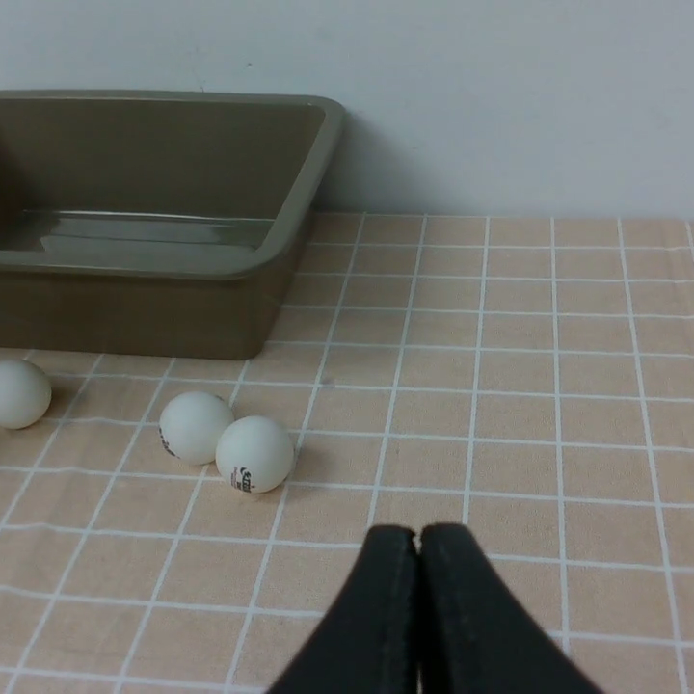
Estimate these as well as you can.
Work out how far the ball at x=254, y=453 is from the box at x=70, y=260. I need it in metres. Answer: about 0.156 m
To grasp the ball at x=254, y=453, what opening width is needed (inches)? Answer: about 1.6 in
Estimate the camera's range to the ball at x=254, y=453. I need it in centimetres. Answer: about 44.2 cm
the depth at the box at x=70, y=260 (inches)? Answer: about 19.2 in
